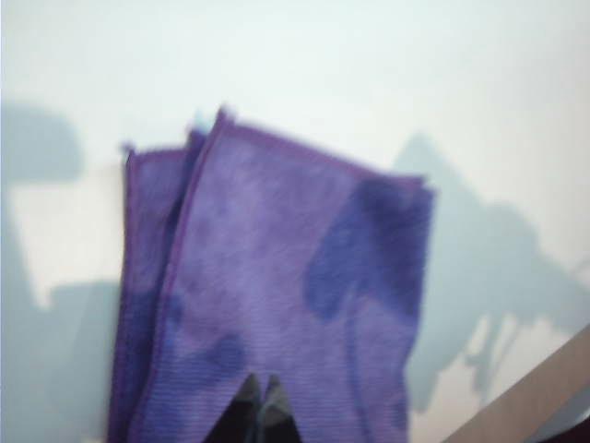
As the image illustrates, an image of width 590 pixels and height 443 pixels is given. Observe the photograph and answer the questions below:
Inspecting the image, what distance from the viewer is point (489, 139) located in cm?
29.8

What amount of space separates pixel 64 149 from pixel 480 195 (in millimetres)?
255

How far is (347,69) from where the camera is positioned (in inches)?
9.04

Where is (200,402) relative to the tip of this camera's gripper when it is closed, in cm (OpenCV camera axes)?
(-3.4, 3.9, 8.4)

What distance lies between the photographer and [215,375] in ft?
0.604

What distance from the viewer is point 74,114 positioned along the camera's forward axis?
16.4cm

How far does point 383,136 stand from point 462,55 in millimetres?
89

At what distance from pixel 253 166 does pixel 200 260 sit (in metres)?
0.050

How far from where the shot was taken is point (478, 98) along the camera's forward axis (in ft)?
0.950

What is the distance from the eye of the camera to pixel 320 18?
21.9 centimetres

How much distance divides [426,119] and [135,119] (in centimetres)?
17.4

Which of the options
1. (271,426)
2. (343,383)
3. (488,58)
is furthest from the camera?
(488,58)

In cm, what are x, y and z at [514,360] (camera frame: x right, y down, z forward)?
(16.1, 10.4, 31.9)

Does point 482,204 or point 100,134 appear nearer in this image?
point 100,134

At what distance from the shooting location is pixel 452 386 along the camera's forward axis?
11.16 inches

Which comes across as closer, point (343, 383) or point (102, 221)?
point (102, 221)

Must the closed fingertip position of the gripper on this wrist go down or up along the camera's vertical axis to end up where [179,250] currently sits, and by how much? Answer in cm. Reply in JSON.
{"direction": "up", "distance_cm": 2.6}

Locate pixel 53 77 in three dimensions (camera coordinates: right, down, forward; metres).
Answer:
(-0.095, -0.055, 0.159)

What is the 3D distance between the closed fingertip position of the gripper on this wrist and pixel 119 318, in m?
0.101

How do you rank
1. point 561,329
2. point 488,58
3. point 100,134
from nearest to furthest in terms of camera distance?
point 100,134 < point 488,58 < point 561,329

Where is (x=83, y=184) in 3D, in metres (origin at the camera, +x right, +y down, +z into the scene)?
(-0.087, -0.015, 0.167)

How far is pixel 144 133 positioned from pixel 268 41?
0.249ft

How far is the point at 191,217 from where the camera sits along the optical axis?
17.7 centimetres

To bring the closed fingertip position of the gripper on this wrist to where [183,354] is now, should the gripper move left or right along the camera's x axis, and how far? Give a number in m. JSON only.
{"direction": "left", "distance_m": 0.041}

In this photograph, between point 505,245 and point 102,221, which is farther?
point 505,245

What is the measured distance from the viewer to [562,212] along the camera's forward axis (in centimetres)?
35.0

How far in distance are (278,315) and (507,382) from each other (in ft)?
0.699
